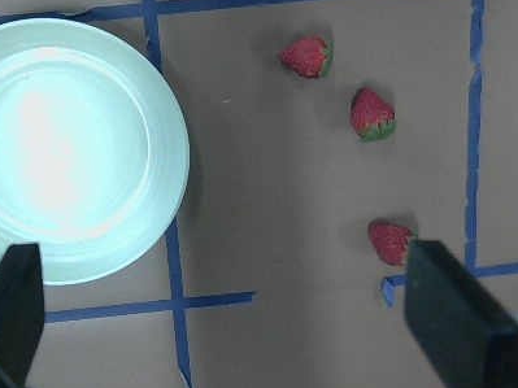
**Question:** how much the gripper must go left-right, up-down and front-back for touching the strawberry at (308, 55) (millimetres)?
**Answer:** right: 71 mm, up: 22 mm, forward: 273 mm

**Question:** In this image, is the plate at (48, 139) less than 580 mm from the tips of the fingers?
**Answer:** yes

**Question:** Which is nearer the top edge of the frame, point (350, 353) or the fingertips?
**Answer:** the fingertips

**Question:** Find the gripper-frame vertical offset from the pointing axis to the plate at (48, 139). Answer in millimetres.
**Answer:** down: 43 mm

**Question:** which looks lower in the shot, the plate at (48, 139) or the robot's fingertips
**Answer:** the robot's fingertips

